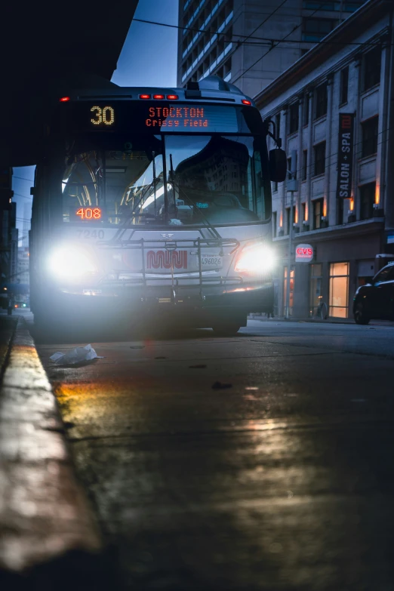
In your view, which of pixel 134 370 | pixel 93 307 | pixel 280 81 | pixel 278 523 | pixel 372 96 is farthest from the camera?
pixel 280 81

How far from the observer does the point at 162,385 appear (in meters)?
5.12

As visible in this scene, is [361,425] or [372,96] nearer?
[361,425]

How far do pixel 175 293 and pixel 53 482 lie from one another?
804cm

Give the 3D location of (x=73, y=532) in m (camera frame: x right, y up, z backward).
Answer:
(-0.34, -0.65, -2.04)

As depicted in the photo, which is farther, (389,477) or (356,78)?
(356,78)

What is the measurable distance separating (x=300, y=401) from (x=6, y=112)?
15643mm

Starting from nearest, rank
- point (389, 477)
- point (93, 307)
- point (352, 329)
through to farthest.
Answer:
1. point (389, 477)
2. point (93, 307)
3. point (352, 329)

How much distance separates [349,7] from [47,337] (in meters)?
49.6

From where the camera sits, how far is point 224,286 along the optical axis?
1066 cm

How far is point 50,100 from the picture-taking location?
55.6ft

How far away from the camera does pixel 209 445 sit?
3.18m

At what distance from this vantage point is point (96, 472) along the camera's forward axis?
8.89ft

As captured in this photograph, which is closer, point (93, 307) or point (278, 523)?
point (278, 523)

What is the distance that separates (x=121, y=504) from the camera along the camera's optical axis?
2.32m

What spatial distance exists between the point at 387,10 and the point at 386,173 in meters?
7.25

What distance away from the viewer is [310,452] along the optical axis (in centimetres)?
303

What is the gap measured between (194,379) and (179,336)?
20.3ft

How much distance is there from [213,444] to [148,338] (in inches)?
311

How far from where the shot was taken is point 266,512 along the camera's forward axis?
2244 mm

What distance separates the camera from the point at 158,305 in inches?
413

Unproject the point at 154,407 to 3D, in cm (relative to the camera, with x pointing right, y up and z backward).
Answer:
(-24, -63, -418)

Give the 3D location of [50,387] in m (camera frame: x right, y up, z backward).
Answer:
(-0.96, -0.60, -4.81)
